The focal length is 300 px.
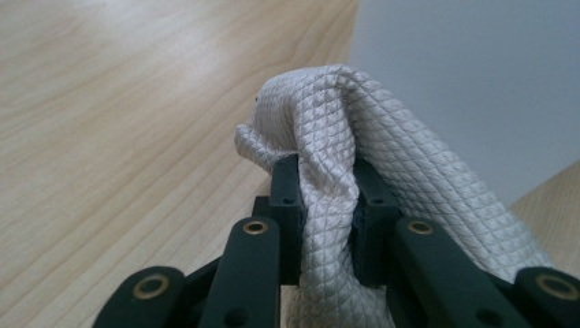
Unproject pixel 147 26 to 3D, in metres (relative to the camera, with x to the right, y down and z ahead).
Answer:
(-0.107, -0.103, 0.221)

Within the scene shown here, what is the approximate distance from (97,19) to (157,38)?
57mm

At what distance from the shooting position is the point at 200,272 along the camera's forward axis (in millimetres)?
68

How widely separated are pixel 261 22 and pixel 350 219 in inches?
7.55

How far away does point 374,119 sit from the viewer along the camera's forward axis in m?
0.086

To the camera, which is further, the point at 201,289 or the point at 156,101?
the point at 156,101

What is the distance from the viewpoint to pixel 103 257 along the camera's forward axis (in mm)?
133

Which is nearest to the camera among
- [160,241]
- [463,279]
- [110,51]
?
[463,279]

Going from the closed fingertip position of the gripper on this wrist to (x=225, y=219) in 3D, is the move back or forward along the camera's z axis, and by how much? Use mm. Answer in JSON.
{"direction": "forward", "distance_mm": 29}

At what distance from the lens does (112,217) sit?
142 mm

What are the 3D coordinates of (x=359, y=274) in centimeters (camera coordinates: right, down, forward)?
(1.8, 2.9, 7.9)

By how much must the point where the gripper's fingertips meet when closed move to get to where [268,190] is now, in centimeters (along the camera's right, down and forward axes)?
(-2.0, 0.6, 3.7)

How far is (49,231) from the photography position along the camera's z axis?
0.456ft

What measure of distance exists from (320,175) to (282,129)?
24mm

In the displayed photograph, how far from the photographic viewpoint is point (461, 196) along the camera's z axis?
0.078 meters

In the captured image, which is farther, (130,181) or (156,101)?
(156,101)

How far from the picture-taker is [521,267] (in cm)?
7.4

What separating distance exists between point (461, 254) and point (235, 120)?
5.47 inches

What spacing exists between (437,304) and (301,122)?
57mm

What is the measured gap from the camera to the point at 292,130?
0.097 m

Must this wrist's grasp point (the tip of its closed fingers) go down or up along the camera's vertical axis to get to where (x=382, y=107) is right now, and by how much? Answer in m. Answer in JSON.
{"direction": "up", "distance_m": 0.024}

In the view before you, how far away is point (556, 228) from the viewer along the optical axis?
0.141m

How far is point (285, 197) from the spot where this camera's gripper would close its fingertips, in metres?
0.037

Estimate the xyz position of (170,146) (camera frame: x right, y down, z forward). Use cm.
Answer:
(-6.7, -1.0, 16.4)

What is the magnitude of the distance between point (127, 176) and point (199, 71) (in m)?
0.083

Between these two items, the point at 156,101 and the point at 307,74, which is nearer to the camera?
the point at 307,74

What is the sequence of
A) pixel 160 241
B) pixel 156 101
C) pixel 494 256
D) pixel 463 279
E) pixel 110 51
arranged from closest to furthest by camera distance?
pixel 463 279, pixel 494 256, pixel 160 241, pixel 156 101, pixel 110 51
